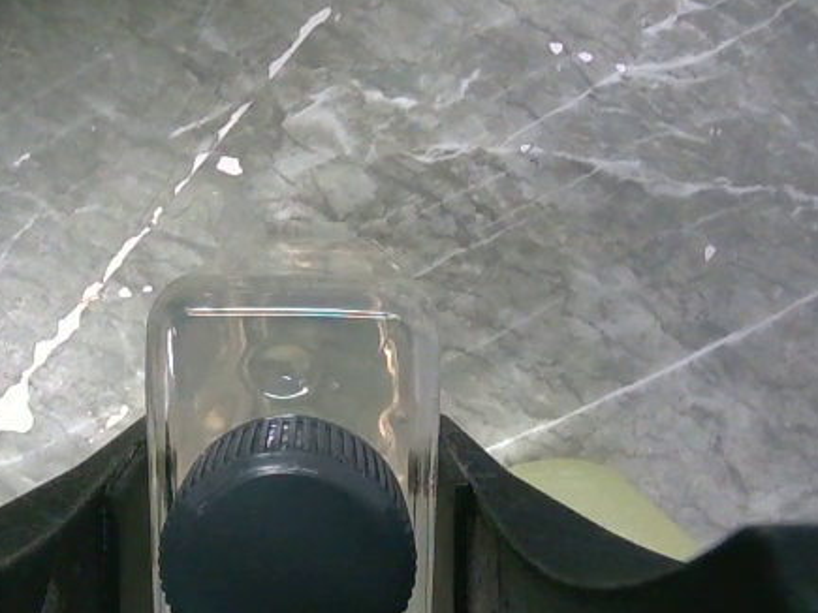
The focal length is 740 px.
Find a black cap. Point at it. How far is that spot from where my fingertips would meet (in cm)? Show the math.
Where the fingertips would meet: pixel (316, 420), depth ≈ 14.9 cm
Black cap: pixel (290, 531), depth ≈ 9.7 cm
Ahead = object depth − fingertip depth = 9.7 − 14.9 = -5.2 cm
Right of the fingertips ≈ -0.2 cm
Down from the fingertips ≈ 0.9 cm
Distance = √(ahead² + right² + down²) = √((-5.2)² + (-0.2)² + 0.9²) = 5.3 cm
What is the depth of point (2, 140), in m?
0.261
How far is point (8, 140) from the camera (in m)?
0.261
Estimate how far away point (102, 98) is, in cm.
25.9
